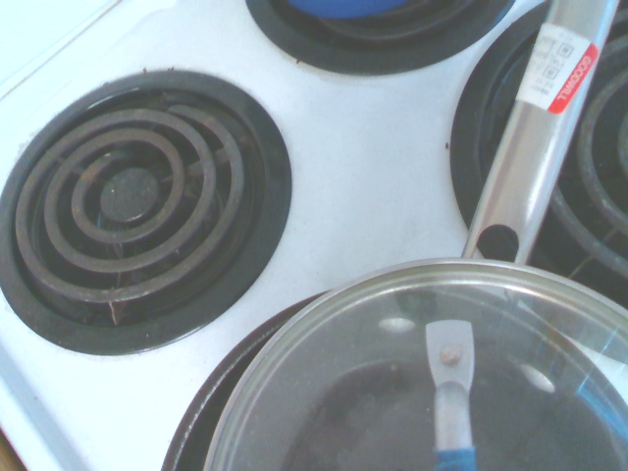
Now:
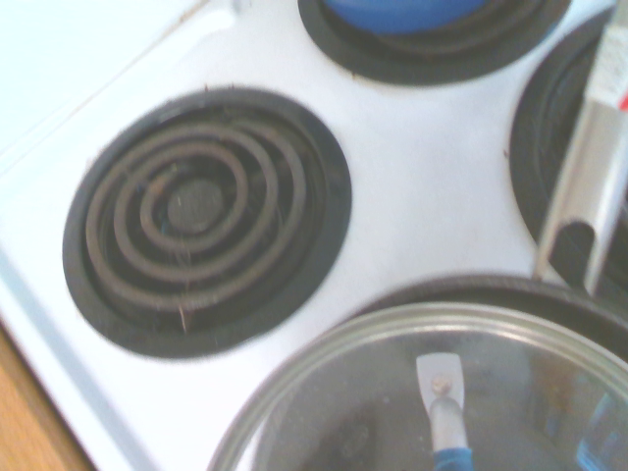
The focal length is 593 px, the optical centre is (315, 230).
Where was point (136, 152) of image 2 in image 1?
[70, 137]
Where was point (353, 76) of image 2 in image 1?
[297, 61]
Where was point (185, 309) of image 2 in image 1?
[116, 302]
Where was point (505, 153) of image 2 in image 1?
[447, 145]
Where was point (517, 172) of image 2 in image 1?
[456, 164]
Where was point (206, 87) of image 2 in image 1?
[145, 70]
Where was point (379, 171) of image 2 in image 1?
[320, 161]
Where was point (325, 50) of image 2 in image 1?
[269, 34]
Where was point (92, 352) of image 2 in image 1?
[20, 347]
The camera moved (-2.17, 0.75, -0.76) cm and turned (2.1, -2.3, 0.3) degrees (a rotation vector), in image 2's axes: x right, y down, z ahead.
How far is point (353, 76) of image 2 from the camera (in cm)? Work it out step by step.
Match in image 1: (297, 61)
Lens distortion: small
Corrected for the turn = (297, 61) rotated by (-2.1, 2.3, -0.3) degrees = (320, 84)
Disparity in x = 320 - 353 = -33 px
Pixels from centre = 320 - 315 = 5 px
Depth = (focal length * move right - pixels from centre * move ahead) / disparity = (593 * (-2.17) - 5 * (-0.76)) / (-33) = (-1286.81 - (-3.8)) / (-33) = -1283.01 / (-33) = 38.9 cm
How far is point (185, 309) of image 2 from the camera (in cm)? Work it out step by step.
Match in image 1: (116, 302)
Lens distortion: small
Corrected for the turn = (116, 302) rotated by (-2.1, 2.3, -0.3) degrees = (142, 324)
Disparity in x = 142 - 185 = -43 px
Pixels from centre = 142 - 315 = -173 px
Depth = (focal length * move right - pixels from centre * move ahead) / disparity = (593 * (-2.17) - (-173) * (-0.76)) / (-43) = (-1286.81 - 131.48) / (-43) = -1418.29 / (-43) = 33.0 cm
